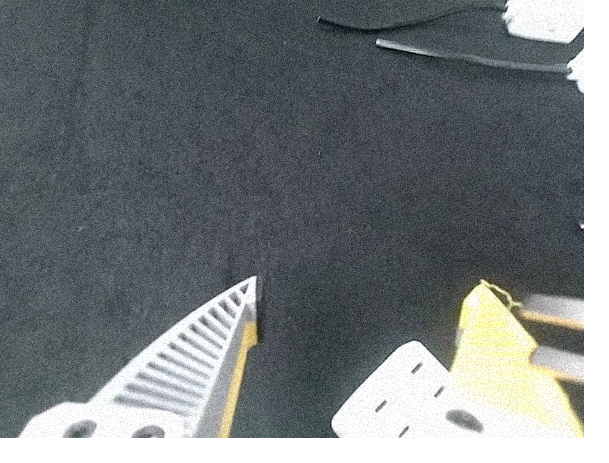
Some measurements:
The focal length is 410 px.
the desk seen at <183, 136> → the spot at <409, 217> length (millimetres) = 133
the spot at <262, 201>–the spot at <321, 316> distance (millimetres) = 67
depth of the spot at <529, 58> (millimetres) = 292
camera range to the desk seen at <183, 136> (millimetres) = 234
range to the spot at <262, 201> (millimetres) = 221
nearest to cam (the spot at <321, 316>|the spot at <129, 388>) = spot at <129, 388>
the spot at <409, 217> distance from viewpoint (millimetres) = 226
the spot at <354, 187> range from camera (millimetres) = 231
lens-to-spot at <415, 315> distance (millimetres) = 202
